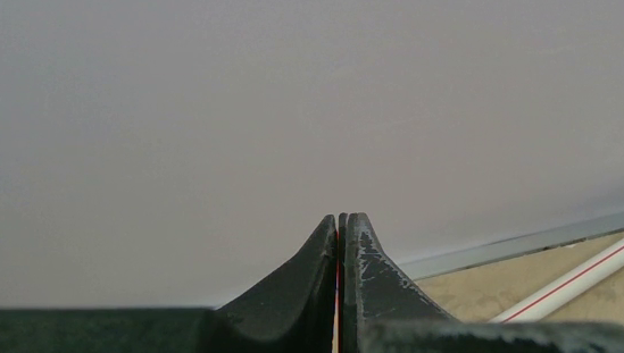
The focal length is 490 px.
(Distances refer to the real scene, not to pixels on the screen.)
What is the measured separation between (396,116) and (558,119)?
16.9cm

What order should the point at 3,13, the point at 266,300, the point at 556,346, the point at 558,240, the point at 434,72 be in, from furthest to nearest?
the point at 558,240
the point at 434,72
the point at 3,13
the point at 266,300
the point at 556,346

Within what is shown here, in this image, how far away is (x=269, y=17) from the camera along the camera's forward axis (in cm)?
33.8

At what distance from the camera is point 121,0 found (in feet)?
1.056

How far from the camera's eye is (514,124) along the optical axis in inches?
17.37

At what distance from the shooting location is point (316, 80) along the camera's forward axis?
1.245 ft

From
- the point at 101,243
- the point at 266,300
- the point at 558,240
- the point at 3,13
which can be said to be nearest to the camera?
the point at 266,300

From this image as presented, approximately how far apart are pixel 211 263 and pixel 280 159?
16.6 centimetres

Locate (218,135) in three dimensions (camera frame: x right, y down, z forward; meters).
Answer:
(-0.075, -0.034, 0.409)

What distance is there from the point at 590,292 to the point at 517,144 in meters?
0.197

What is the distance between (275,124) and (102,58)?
0.133 metres

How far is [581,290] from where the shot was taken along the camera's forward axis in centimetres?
49.9

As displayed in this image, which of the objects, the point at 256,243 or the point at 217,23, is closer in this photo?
the point at 217,23

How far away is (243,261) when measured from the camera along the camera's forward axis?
543 millimetres

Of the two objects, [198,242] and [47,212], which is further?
[198,242]

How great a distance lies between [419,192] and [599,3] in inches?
9.38

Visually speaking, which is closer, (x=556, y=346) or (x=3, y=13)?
(x=556, y=346)

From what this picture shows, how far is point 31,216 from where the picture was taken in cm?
45.6

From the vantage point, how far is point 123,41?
342 millimetres

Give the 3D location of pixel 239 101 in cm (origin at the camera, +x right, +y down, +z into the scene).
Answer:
(-5.5, -5.9, 38.7)

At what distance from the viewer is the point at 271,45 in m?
0.354

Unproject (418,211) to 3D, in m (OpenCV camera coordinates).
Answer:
(0.115, 0.037, 0.517)

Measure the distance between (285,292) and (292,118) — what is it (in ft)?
1.056
